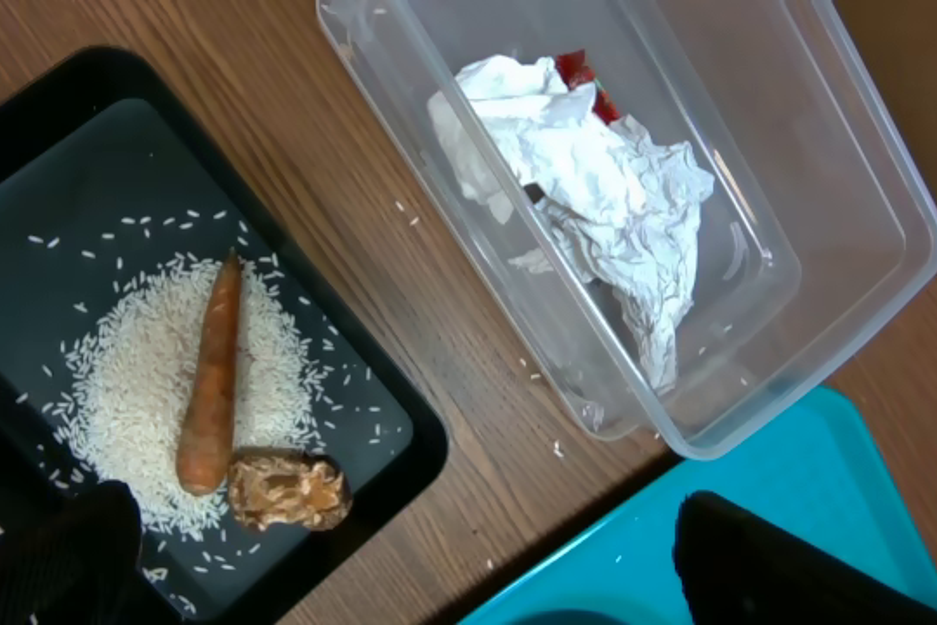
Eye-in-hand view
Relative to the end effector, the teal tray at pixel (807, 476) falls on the right.
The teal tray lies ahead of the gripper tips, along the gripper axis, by 0.229 m.
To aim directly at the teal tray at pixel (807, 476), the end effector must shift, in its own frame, down.
